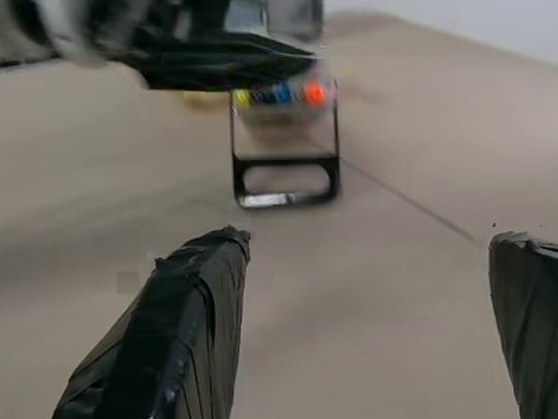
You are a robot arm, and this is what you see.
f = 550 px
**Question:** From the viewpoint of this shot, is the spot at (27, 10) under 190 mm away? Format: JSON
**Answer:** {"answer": false}

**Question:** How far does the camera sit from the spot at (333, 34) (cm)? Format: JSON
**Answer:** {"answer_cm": 76.8}

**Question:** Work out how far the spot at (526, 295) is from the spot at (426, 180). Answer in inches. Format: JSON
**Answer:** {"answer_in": 13.1}

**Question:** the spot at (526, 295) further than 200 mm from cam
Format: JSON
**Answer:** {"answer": false}

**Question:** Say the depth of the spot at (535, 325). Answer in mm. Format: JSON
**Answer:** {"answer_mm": 77}

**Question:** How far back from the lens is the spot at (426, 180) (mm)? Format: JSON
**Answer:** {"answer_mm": 404}

